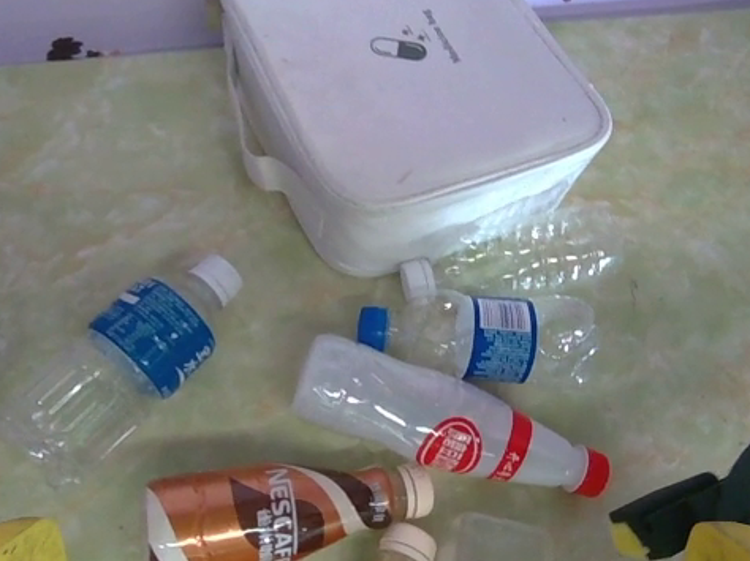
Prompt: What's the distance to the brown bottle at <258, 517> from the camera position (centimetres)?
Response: 32.0 cm

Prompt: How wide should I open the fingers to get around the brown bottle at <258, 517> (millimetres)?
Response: 51 mm

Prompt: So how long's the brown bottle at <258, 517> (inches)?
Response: 6.3 in

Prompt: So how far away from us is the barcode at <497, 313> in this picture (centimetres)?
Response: 39.8 cm

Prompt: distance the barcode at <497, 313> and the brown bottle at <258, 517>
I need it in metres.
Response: 0.192 m

